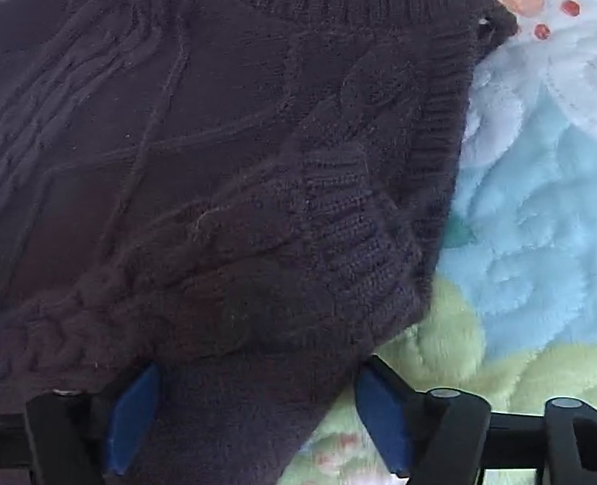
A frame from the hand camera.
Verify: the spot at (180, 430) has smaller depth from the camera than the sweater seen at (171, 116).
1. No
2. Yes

2.

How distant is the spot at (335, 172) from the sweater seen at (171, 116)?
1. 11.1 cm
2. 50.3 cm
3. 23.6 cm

1.

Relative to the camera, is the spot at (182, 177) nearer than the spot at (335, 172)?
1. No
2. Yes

1.

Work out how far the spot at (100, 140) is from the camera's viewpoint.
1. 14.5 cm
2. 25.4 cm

2.

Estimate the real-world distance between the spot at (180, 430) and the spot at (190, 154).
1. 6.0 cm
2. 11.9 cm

2.

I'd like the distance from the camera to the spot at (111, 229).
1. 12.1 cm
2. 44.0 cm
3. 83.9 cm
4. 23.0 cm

4.

